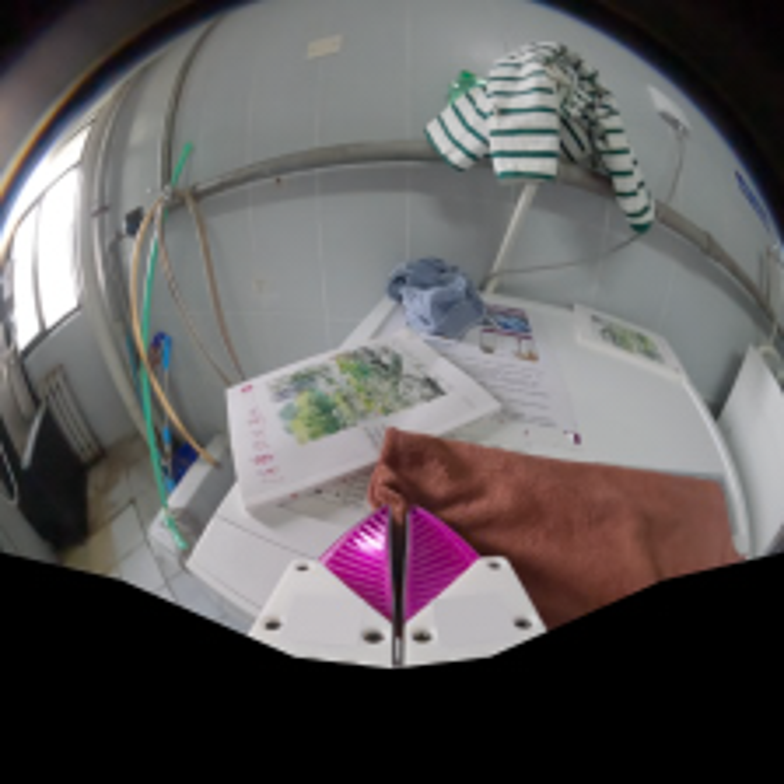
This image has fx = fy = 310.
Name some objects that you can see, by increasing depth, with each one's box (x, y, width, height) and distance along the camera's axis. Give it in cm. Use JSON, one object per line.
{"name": "white box", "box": [228, 329, 272, 189], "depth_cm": 26.0}
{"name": "metal pipe", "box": [483, 182, 56, 112], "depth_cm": 35.9}
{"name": "metal pipe", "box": [192, 140, 585, 182], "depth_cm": 40.1}
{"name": "blue cloth", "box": [388, 259, 98, 81], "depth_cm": 41.5}

